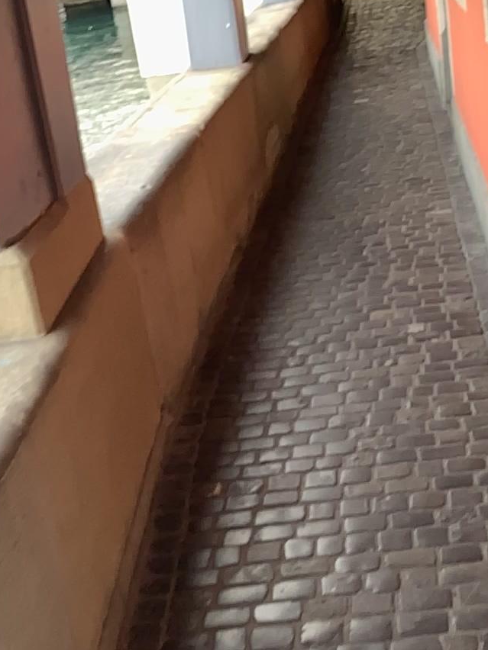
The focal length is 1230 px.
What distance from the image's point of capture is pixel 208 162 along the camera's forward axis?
16.0ft

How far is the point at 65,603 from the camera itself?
239cm

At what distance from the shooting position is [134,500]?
3.14 meters

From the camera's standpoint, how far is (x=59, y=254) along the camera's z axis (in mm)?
3074

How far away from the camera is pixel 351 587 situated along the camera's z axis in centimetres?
277

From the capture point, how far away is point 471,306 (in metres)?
4.45

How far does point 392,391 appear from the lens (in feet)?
12.5

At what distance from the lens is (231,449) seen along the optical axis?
11.7ft
